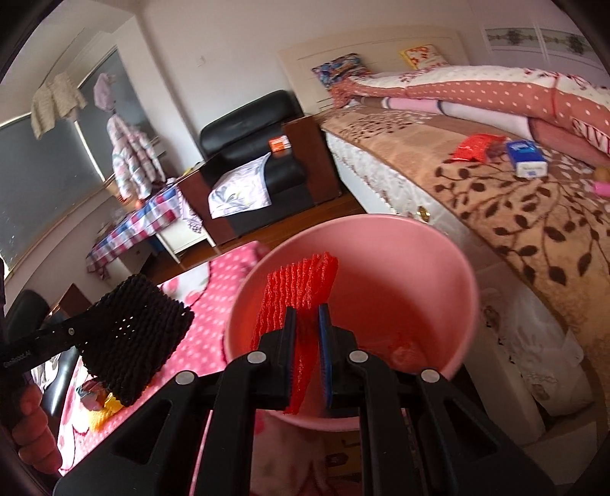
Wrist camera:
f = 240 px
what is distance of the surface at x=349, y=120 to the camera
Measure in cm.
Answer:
90.3 cm, roughly.
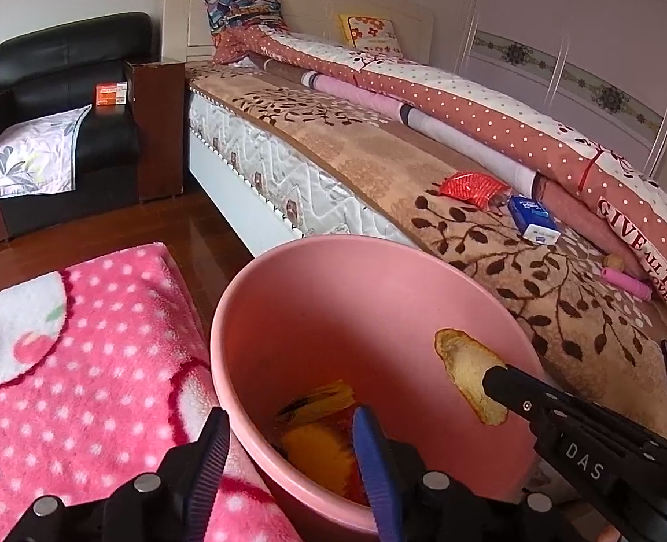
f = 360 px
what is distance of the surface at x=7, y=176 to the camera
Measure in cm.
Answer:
76.1 cm, roughly.
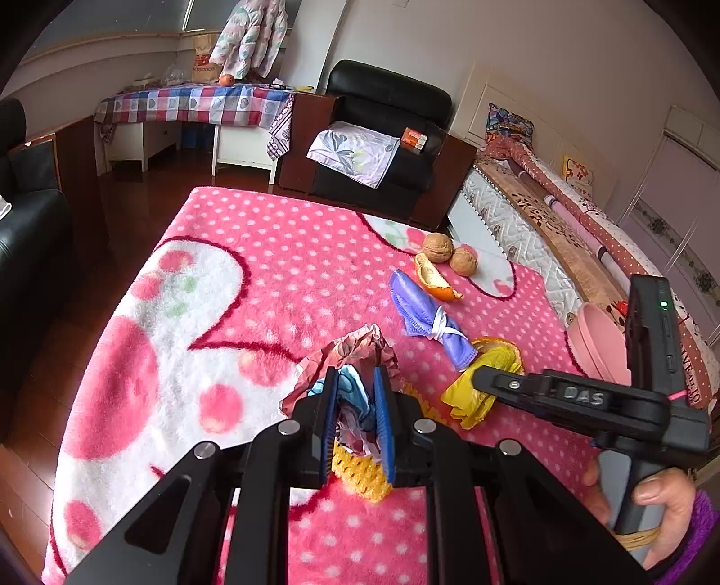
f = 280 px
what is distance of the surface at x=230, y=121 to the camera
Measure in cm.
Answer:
104.0 cm, roughly.
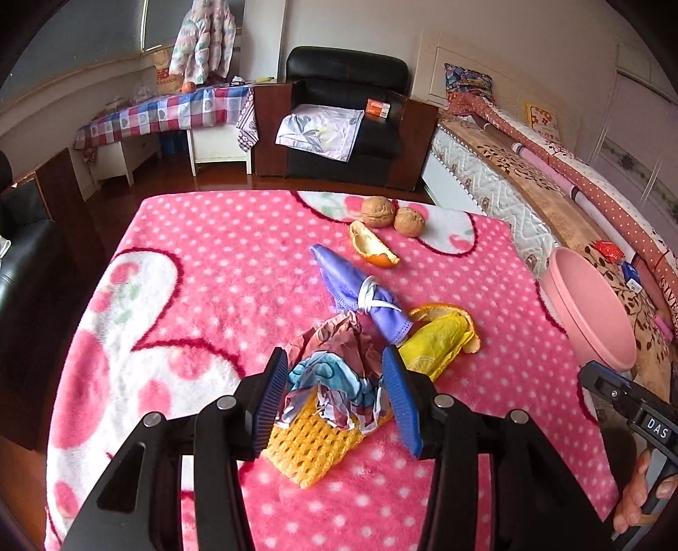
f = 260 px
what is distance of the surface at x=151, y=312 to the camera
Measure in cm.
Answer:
18.0 cm, roughly.
